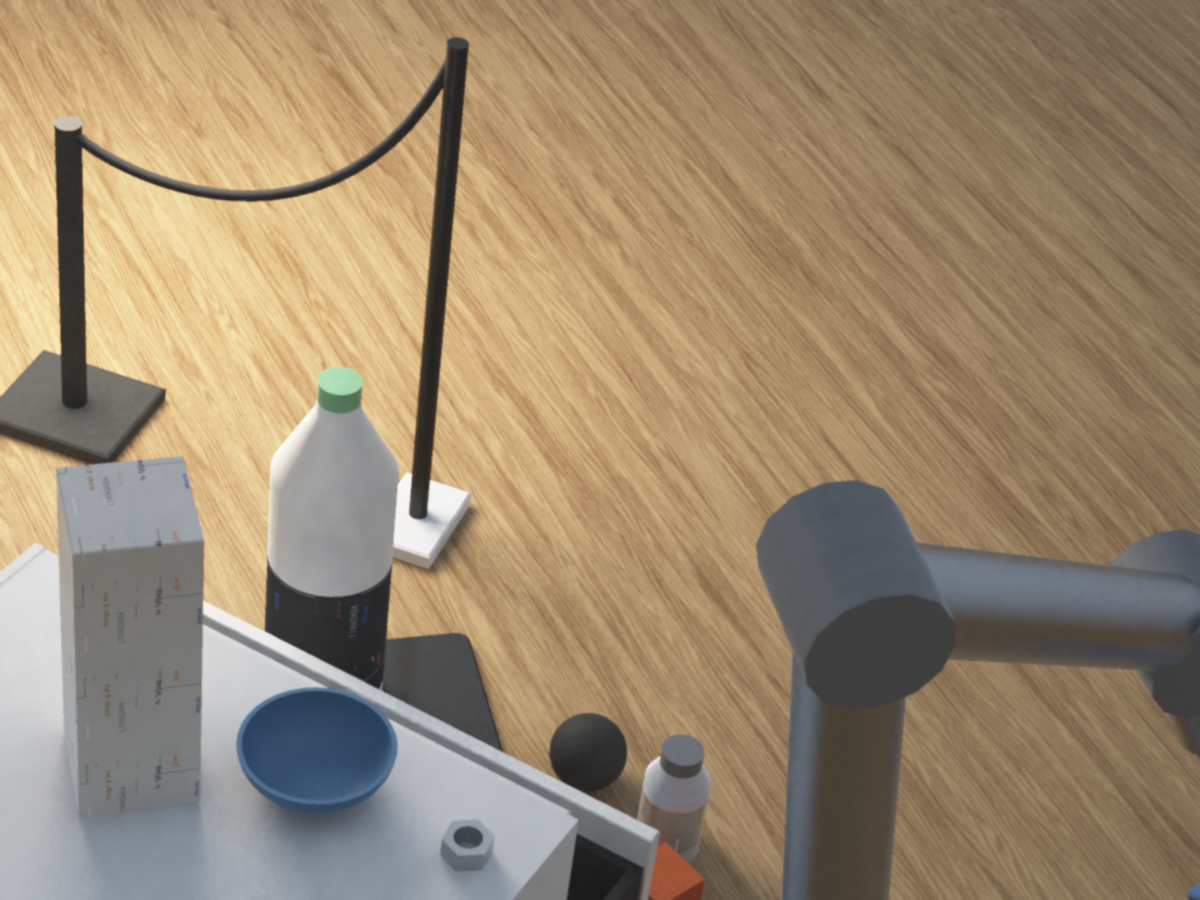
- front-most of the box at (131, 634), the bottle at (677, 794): the box
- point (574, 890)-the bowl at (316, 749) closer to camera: the bowl at (316, 749)
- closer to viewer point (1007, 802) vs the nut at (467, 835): the nut at (467, 835)
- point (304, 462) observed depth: 1.78 m
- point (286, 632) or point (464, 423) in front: point (286, 632)
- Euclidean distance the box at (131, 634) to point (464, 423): 0.87 m
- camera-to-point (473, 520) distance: 2.14 m
